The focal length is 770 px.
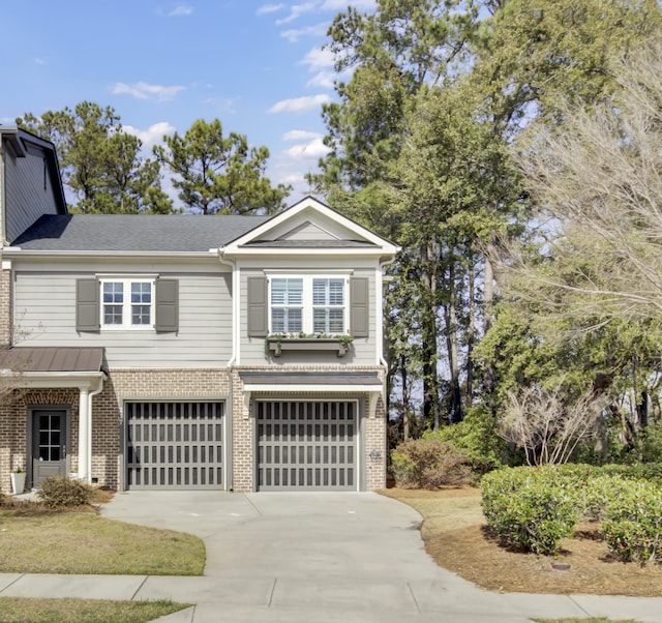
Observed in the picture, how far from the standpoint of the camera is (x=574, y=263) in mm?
17031

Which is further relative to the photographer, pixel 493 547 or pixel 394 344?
pixel 394 344

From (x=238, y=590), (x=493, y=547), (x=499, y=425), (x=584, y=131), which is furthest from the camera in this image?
(x=499, y=425)

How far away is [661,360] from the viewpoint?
1969 centimetres

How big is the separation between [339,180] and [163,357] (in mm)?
13621

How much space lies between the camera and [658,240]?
14898mm

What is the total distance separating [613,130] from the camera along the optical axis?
15.6 meters

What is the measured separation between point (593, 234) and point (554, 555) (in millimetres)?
6569

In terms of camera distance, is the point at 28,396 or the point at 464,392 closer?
the point at 28,396

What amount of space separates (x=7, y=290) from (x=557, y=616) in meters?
14.6

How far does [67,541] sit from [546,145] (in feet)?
41.8

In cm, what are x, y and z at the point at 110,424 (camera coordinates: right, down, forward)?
(-522, 268, 1822)

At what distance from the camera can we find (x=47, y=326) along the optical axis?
60.2ft

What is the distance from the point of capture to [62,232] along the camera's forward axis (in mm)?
19719

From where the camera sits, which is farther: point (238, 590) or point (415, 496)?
point (415, 496)

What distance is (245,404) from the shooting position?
1792 cm

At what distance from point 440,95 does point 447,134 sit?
71.8 inches

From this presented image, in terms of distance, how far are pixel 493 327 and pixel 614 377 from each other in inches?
133

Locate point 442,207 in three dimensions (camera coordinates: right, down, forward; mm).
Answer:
(3390, -3169, 23500)

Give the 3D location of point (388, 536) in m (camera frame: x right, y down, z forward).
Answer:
(0.94, 3.70, 12.66)

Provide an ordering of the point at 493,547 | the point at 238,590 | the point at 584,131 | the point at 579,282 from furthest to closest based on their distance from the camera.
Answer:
the point at 579,282
the point at 584,131
the point at 493,547
the point at 238,590

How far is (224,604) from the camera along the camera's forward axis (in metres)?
8.30

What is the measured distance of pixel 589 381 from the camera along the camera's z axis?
1922cm
